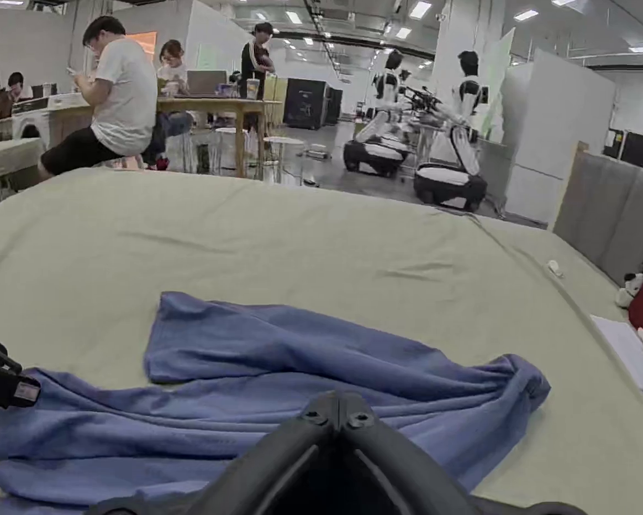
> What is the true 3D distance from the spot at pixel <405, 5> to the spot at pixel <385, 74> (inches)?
about 197 in
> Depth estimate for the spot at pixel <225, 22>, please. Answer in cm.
about 609 cm
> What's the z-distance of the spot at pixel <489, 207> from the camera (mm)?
about 3055 mm
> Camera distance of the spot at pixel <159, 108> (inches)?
about 65 in
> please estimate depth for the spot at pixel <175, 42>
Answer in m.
about 2.13 m
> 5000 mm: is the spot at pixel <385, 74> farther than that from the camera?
no
